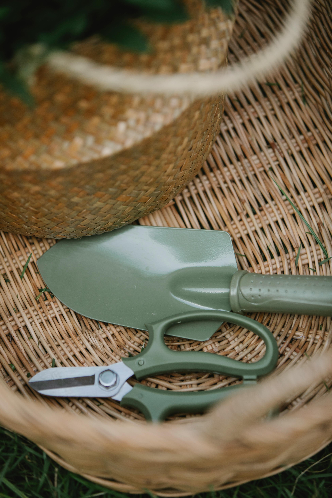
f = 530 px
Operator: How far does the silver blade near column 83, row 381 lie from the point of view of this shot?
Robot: The depth is 360mm.
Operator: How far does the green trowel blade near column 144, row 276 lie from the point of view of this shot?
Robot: The depth is 411mm.
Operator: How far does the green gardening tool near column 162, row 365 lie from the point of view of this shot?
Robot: The depth is 361mm.
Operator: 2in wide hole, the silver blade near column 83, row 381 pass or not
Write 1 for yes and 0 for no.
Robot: 1
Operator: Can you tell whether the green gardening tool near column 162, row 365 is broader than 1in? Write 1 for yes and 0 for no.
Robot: 1
